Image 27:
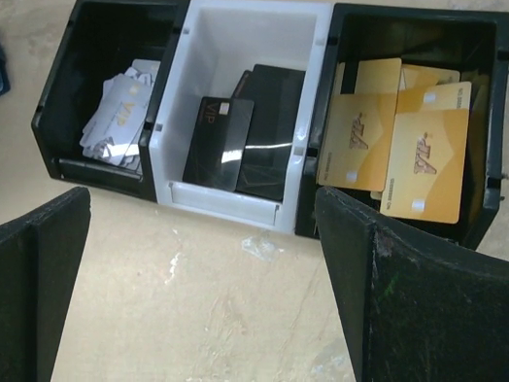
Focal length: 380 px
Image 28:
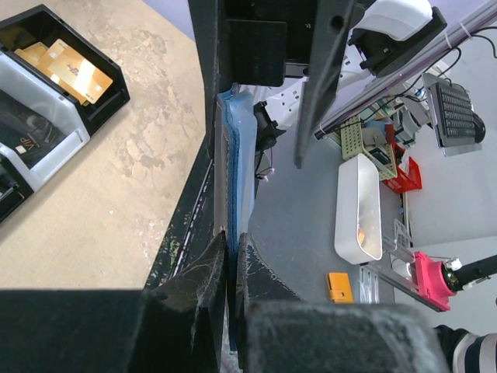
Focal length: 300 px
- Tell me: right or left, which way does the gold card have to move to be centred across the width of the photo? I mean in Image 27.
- left
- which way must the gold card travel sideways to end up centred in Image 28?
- right
